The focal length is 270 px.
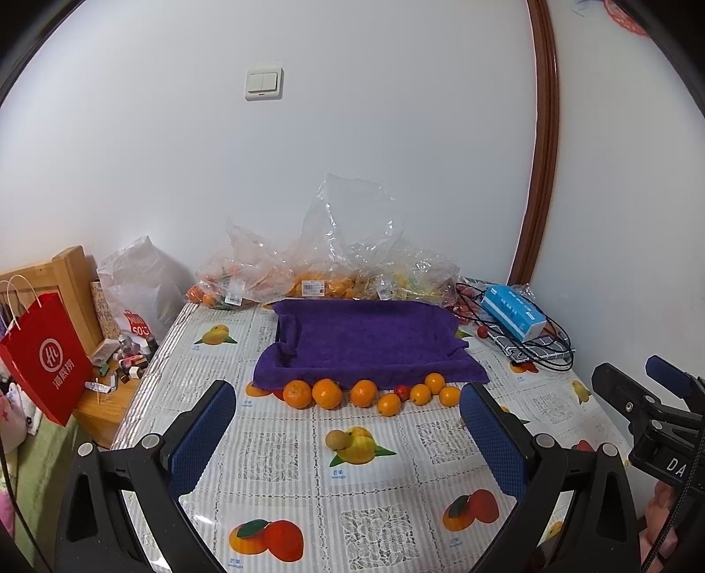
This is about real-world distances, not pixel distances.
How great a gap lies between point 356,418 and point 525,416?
0.961 ft

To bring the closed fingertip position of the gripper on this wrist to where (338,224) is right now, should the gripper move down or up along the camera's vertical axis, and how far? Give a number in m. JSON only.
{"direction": "up", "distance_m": 0.173}

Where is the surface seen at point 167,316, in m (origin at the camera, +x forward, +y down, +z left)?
(0.586, 0.027, 0.463)

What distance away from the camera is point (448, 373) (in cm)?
42.6

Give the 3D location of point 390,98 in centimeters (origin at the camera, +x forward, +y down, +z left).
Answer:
(50.6, -49.8, -10.4)

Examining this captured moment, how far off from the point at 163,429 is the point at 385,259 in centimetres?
51.7

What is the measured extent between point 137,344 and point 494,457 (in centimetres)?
82.6

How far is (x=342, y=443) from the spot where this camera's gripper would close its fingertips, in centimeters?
23.1

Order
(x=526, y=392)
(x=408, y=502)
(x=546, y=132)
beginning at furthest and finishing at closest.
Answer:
(x=546, y=132) > (x=526, y=392) > (x=408, y=502)

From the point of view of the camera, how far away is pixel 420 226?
2.267ft

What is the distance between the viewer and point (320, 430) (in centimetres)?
34.3

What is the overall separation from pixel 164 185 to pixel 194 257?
22.5cm

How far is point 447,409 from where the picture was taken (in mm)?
384

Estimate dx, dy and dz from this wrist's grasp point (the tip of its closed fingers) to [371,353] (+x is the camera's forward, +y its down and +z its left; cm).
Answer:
(35.2, 5.0, -4.3)

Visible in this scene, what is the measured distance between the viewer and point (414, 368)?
41.3 cm

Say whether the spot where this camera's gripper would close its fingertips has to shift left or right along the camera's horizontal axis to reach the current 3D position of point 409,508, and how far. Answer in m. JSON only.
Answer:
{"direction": "right", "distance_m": 0.073}

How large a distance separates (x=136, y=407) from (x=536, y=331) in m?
0.806

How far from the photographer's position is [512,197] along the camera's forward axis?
25.93 inches

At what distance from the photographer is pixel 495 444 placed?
0.073 metres

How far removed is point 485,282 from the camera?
0.782 metres

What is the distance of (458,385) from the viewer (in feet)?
1.411

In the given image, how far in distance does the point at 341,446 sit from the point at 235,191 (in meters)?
0.603

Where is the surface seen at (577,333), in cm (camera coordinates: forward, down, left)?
(52.7, 7.2, -61.4)

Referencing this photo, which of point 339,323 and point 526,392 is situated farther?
point 339,323

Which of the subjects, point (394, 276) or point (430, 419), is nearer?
point (430, 419)

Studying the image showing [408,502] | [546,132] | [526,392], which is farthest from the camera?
[546,132]
